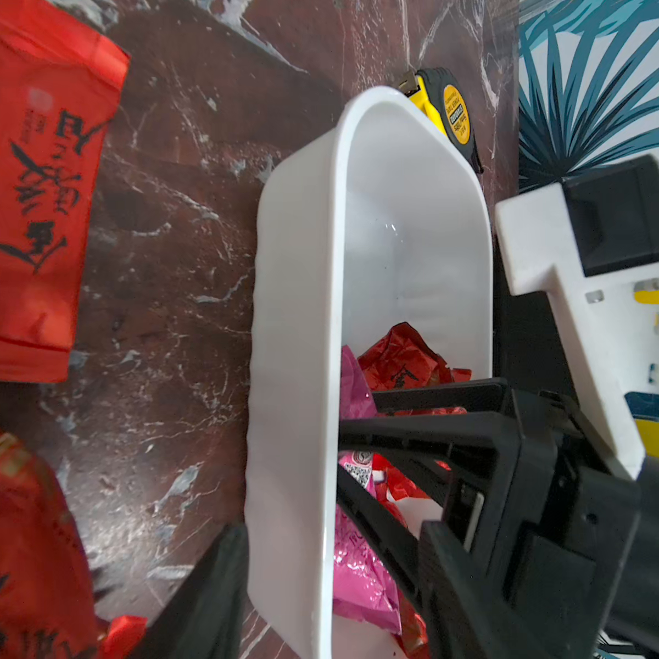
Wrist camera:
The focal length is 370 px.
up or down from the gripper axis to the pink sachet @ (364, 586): down
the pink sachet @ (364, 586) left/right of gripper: right
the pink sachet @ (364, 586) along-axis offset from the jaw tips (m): 0.038
